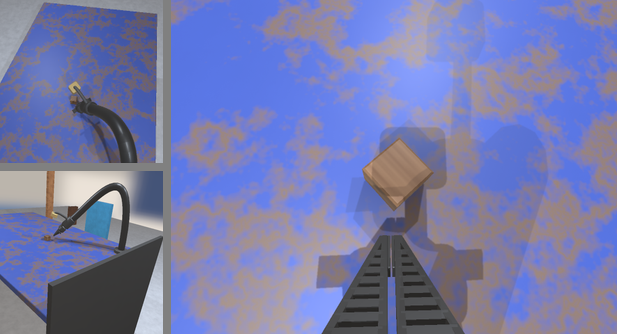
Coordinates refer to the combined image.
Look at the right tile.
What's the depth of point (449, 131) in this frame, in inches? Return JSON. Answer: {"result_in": 7.2}
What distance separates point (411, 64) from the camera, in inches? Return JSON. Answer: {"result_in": 7.8}
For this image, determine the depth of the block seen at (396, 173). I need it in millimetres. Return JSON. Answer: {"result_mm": 137}
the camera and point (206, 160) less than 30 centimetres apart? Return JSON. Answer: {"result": true}
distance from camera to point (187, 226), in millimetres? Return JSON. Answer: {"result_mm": 150}
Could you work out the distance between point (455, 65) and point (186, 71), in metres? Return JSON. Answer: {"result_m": 0.219}
